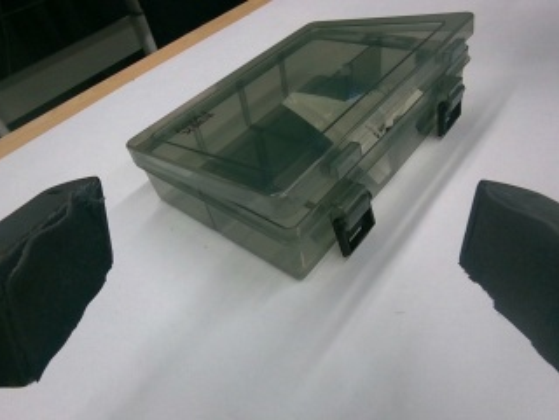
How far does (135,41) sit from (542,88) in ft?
6.031

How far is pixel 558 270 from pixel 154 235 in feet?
0.690

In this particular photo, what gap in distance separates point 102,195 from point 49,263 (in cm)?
2.3

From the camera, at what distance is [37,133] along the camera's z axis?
41.0 cm

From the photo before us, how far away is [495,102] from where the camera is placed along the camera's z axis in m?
0.279

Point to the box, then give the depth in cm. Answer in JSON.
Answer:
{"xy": [308, 167], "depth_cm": 16.5}

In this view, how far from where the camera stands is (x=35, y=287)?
65mm

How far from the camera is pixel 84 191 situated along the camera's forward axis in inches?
3.20

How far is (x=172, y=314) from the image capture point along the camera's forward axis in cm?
19.2

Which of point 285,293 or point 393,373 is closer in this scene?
point 393,373

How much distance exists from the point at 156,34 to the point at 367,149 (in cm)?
217.0

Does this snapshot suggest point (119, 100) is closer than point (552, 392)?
No

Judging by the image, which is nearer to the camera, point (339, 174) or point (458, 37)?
point (339, 174)

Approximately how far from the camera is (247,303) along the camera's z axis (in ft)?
0.625

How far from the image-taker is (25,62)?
153.8 cm

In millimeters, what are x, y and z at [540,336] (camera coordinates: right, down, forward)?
(49, 24, 74)

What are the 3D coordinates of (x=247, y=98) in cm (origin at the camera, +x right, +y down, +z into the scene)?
(-2.6, -8.6, 29.3)

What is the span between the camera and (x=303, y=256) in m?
0.183
